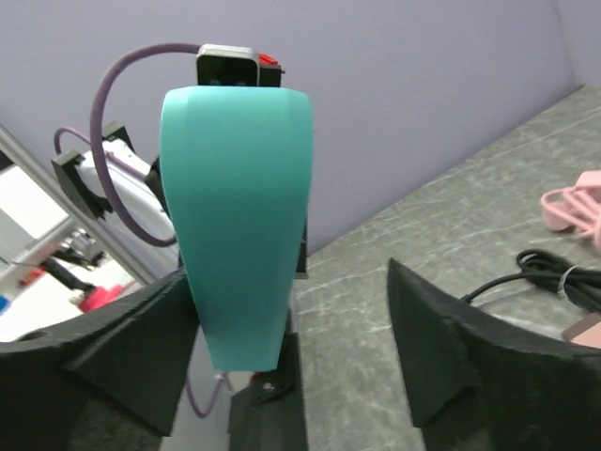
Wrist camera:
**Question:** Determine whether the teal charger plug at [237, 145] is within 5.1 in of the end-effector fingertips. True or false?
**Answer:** true

